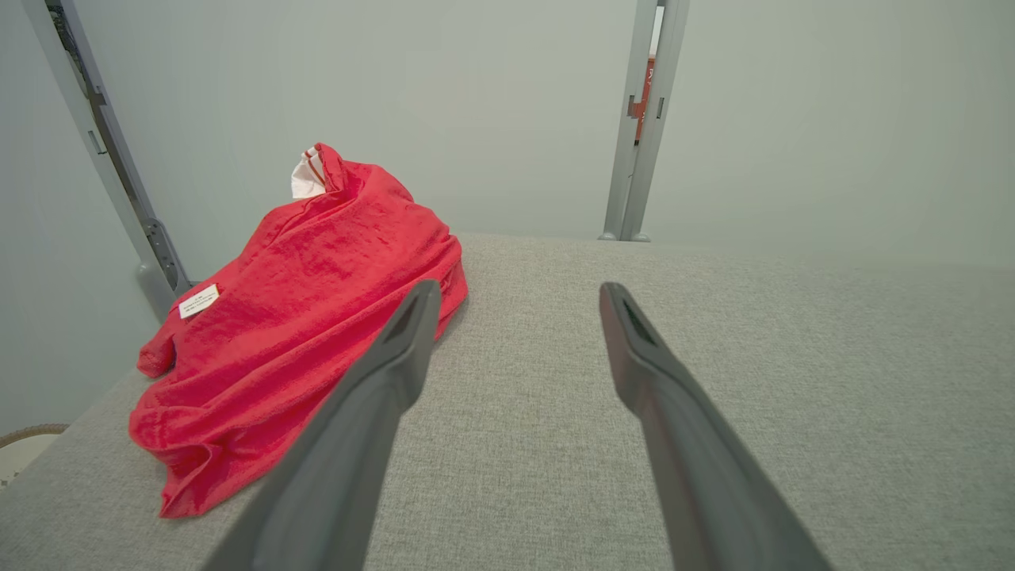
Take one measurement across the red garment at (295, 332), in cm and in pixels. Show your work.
Actual size ≈ 23.7 cm
Opposite edges: (167, 477), (412, 201)
Apparent size = sqrt((412 - 167)^2 + (477 - 201)^2) = 369 px
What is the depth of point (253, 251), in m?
0.303
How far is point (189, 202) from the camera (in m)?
0.795
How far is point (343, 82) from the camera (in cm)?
67.0
